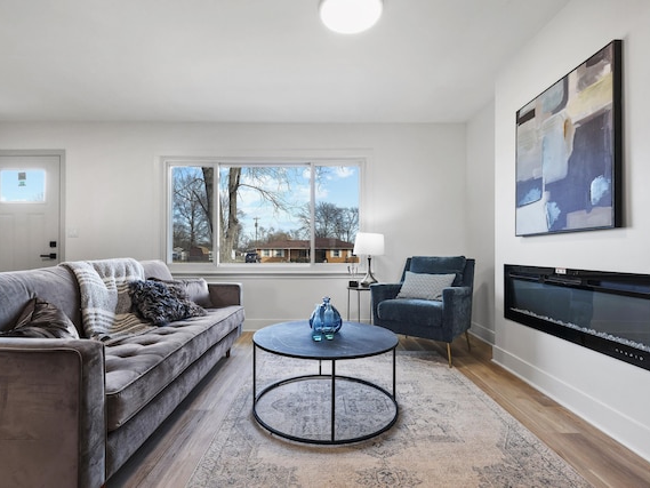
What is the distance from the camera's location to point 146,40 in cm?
241

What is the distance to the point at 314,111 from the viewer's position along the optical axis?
3.69 meters

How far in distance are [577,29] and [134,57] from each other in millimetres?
2999

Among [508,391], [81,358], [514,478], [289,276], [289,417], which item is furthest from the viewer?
[289,276]

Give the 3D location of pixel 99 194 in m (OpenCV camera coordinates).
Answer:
(-2.61, -0.57, 3.94)

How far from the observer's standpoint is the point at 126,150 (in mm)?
3955

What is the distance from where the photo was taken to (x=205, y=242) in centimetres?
409

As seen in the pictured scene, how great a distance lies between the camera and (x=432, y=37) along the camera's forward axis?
2409mm

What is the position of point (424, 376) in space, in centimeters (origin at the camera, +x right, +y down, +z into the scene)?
(73, 97, 254)

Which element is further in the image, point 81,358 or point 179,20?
point 179,20

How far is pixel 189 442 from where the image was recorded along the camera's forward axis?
1.66 metres

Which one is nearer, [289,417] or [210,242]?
[289,417]

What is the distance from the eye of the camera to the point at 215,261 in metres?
4.06

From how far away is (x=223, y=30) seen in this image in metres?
2.31

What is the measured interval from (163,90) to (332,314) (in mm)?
2685

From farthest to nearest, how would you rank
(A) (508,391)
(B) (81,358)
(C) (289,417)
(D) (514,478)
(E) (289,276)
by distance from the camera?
(E) (289,276)
(A) (508,391)
(C) (289,417)
(D) (514,478)
(B) (81,358)

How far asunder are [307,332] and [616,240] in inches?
65.9

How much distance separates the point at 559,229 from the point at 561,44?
1.14 metres

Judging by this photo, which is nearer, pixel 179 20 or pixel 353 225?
pixel 179 20

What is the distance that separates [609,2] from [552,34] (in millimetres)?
443

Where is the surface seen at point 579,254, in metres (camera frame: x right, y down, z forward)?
(1.45, 0.06, 1.99)

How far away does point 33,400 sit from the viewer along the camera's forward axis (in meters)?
1.12

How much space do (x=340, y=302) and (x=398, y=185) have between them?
4.97ft
